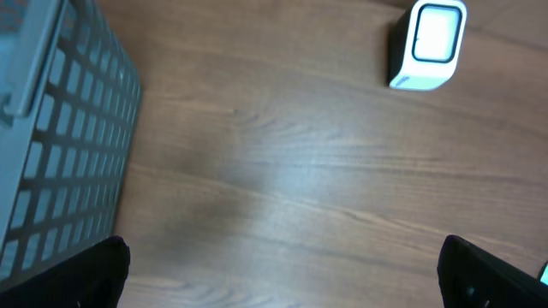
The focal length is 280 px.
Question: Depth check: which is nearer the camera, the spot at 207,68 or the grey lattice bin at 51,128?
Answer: grey lattice bin at 51,128

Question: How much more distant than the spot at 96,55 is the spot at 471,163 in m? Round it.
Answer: 0.23

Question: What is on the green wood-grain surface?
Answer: The wood-grain surface is brown, not green, and it has a grey lattice container and a small black-and-white block-like object on it.

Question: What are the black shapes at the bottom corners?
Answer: Gripper fingers

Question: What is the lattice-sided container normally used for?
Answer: It is normally used for holding and storing things.

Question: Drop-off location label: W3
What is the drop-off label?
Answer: The drop-off label is W3.

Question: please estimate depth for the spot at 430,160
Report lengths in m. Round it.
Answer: 0.48

